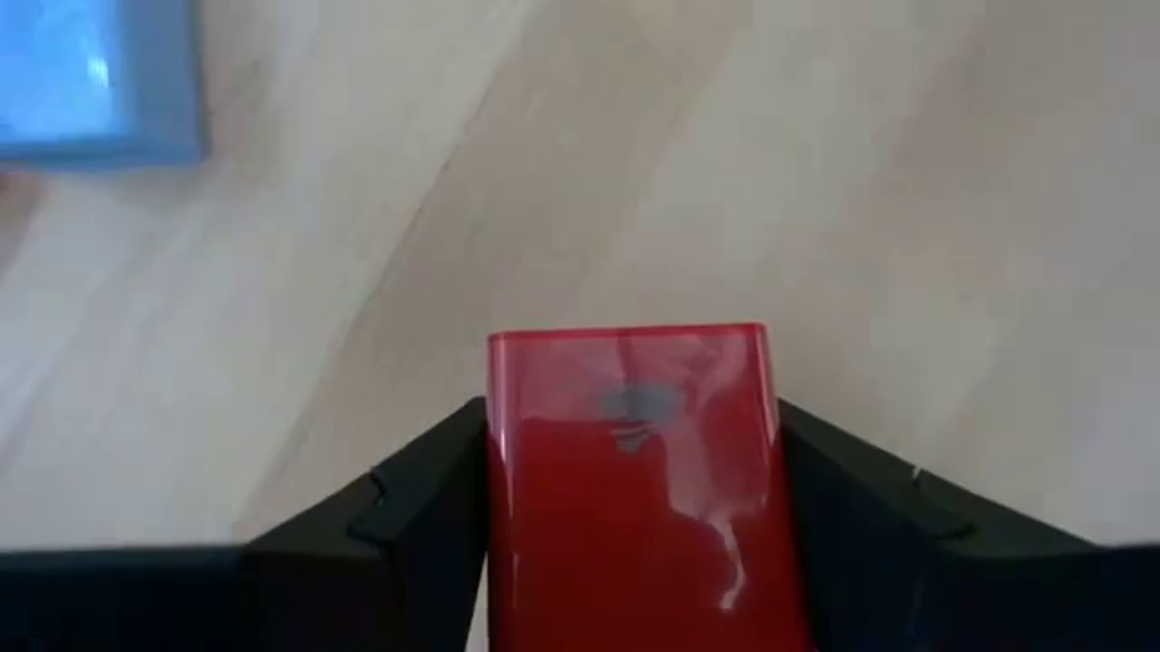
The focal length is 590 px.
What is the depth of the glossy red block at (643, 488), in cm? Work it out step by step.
True size ≈ 4.1 cm
Endpoints: (492, 490), (786, 487)
Size in the image = √((786 − 492)² + (490 − 487)²) = 294 px
Depth = focal length × true size / size in the image = 590 × 4.1 / 294 = 8.2 cm
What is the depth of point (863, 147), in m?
0.139
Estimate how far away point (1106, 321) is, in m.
0.136
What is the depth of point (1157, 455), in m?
0.136
